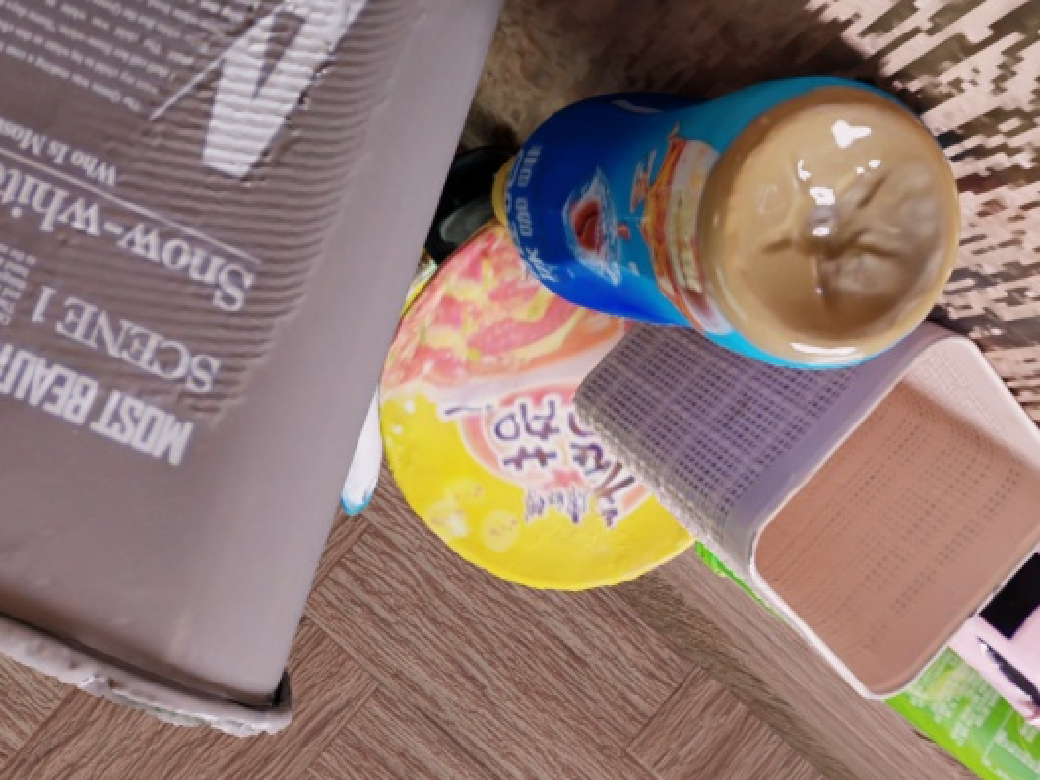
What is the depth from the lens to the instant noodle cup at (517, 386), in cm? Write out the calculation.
Edge pixels: (486, 225), (597, 588)
Actual span across the line of sight ≈ 14.7 cm
Apparent span = √((597 - 486)² + (588 - 225)²) = 380 px
Focal length ≈ 1810 px
Distance from the camera = focal length · actual span / apparent span = 1810 · 14.7 / 380 = 70.0 cm
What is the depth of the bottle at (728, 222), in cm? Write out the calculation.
Edge pixels: (498, 210), (961, 213)
Actual span across the line of sight ≈ 12.6 cm
Apparent span = √((961 - 498)² + (213 - 210)²) = 463 px
Distance from the camera = focal length · actual span / apparent span = 1810 · 12.6 / 463 = 49.3 cm
